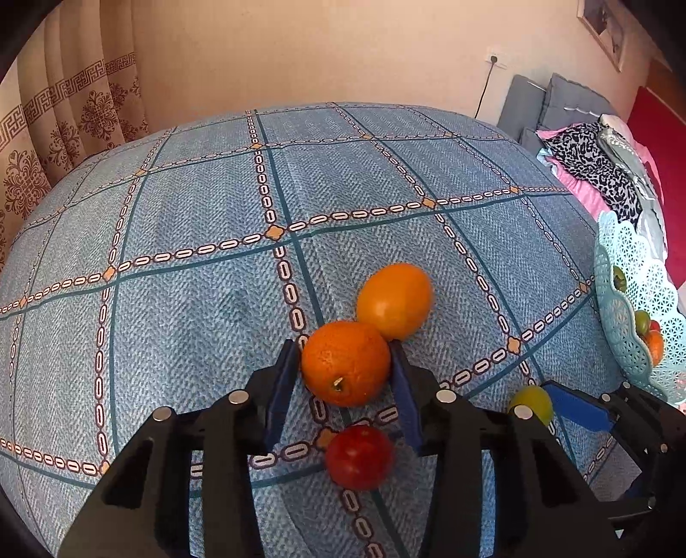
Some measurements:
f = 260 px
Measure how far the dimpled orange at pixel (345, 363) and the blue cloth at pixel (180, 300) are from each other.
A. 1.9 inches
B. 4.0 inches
B
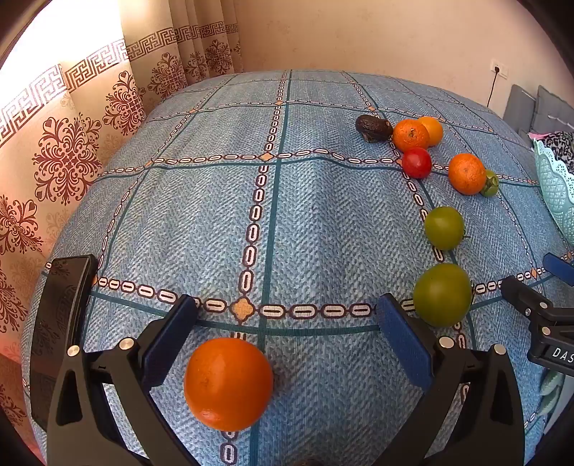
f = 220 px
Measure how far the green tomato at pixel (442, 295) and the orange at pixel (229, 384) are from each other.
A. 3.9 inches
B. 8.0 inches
A
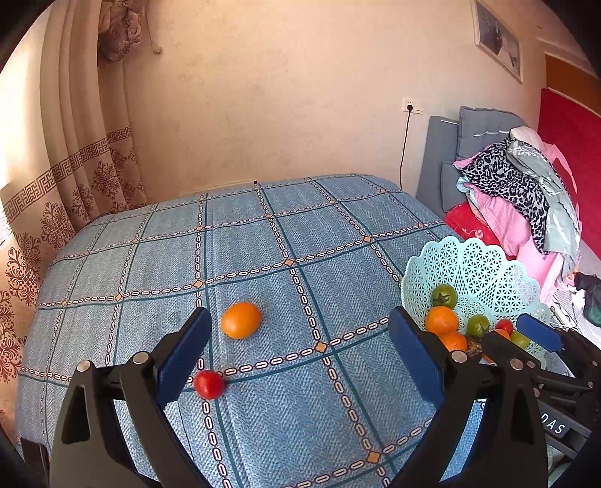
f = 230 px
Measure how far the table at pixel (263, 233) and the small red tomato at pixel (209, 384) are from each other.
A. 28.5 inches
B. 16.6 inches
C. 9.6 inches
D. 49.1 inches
C
